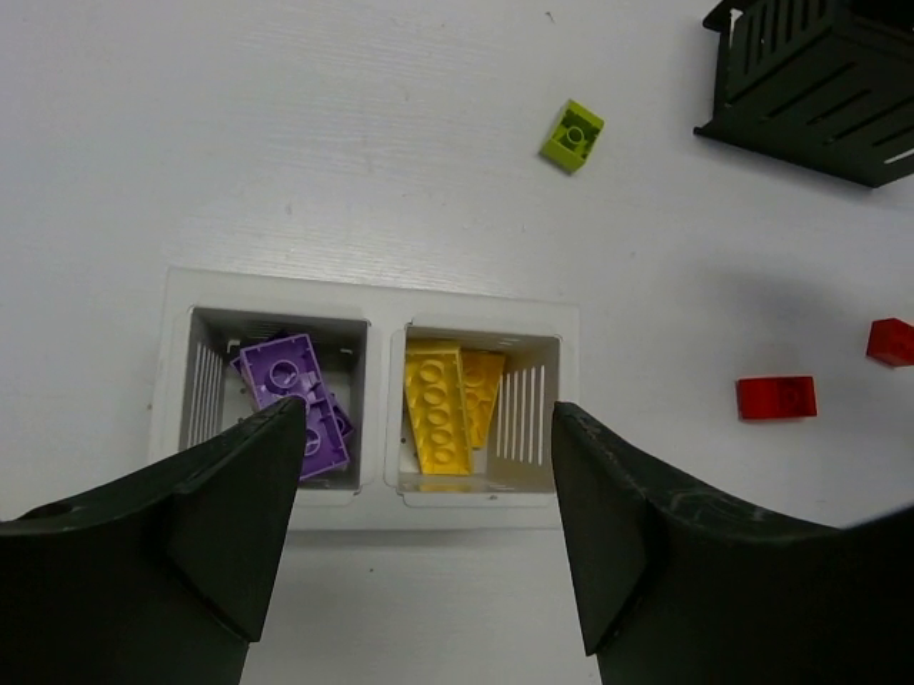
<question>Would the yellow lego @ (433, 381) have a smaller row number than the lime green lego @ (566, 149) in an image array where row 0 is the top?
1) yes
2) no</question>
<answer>2</answer>
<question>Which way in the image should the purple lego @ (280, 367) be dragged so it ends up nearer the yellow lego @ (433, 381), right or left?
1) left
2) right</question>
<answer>2</answer>
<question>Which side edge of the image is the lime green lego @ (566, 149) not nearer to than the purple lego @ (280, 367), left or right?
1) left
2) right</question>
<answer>1</answer>
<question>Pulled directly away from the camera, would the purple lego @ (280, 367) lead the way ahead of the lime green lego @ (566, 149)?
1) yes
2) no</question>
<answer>2</answer>
